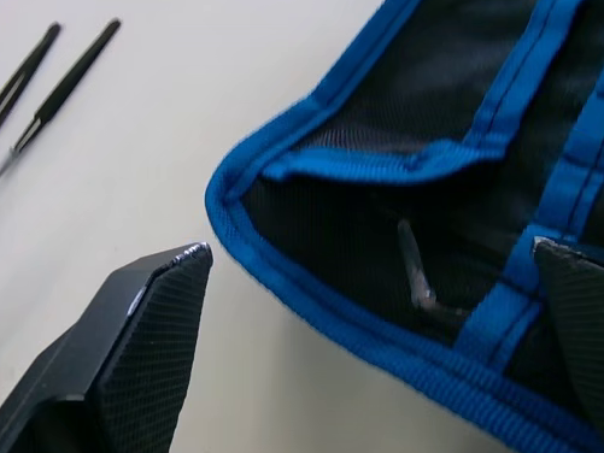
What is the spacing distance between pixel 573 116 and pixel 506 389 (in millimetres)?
68

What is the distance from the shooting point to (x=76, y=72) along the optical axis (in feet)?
0.865

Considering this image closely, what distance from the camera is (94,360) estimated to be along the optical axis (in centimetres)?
6.1

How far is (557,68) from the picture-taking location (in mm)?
120

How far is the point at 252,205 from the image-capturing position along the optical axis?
0.426ft

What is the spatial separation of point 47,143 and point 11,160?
2.5 centimetres

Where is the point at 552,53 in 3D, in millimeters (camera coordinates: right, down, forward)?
(66, -46, 120)

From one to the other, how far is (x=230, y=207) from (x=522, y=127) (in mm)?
79

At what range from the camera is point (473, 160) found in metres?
0.109

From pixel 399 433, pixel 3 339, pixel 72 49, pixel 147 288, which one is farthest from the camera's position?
pixel 72 49

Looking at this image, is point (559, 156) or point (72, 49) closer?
point (559, 156)

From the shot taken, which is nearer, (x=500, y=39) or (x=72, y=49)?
(x=500, y=39)

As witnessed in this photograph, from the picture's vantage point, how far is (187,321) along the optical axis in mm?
88

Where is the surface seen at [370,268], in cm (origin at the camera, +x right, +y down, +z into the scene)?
(1.7, 1.0, 11.6)

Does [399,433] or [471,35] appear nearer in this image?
[399,433]

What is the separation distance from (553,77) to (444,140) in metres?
0.033

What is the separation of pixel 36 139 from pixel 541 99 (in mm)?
244

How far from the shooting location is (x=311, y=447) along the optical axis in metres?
0.111

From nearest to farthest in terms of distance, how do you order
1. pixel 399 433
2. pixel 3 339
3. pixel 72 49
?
pixel 399 433, pixel 3 339, pixel 72 49

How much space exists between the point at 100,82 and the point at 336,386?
214 millimetres

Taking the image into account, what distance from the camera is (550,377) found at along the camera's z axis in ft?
0.283

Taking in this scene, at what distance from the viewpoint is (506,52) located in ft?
0.423

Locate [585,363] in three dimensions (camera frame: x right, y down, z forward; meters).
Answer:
(0.048, 0.023, 0.078)
